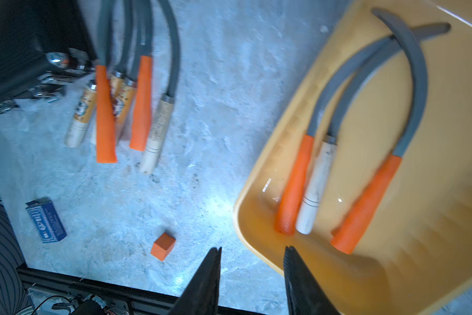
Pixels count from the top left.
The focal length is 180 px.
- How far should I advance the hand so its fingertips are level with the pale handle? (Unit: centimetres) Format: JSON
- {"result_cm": 13.4}
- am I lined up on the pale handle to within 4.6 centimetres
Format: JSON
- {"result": false}
